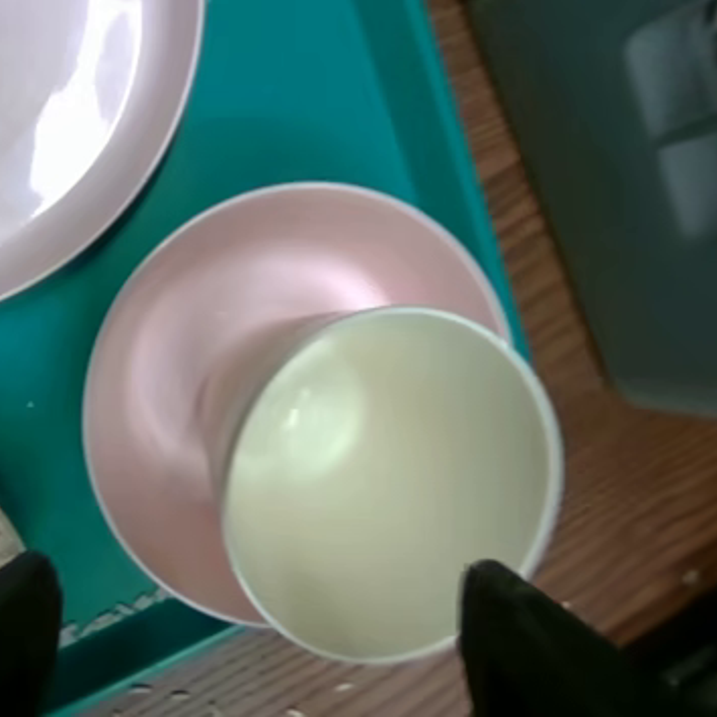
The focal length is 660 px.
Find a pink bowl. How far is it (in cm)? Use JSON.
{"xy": [203, 333], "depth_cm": 19.2}
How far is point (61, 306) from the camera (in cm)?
20.0
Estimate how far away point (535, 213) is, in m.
0.238
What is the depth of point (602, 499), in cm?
25.6
